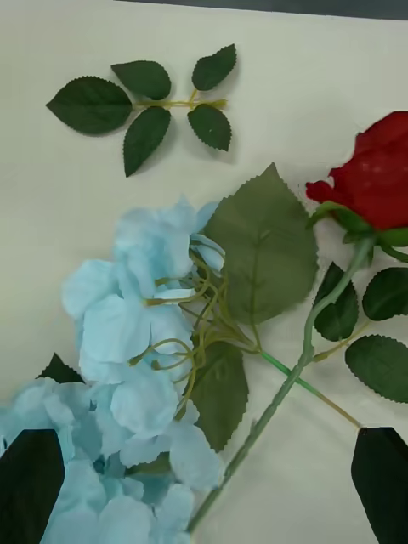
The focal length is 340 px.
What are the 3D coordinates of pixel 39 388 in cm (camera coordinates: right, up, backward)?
(-11.5, -8.3, -23.7)

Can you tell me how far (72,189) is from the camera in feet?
0.904

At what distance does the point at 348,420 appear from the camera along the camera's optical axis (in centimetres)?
23.3

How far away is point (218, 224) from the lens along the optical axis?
0.255 metres

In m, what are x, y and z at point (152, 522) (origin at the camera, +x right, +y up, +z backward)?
(-0.027, -0.142, -0.189)

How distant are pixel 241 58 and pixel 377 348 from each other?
0.237m

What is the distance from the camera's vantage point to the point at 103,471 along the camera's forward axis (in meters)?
0.198

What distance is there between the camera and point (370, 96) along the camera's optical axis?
24.7 centimetres

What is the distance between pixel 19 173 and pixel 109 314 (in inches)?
7.30

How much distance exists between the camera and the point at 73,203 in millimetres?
274

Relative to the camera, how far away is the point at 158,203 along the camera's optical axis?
26.4 cm

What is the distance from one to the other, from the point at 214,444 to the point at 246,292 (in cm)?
11.2

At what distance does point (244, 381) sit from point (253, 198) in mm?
133

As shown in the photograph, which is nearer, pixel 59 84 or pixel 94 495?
pixel 94 495

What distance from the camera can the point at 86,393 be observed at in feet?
0.813

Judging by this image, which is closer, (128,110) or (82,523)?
(82,523)
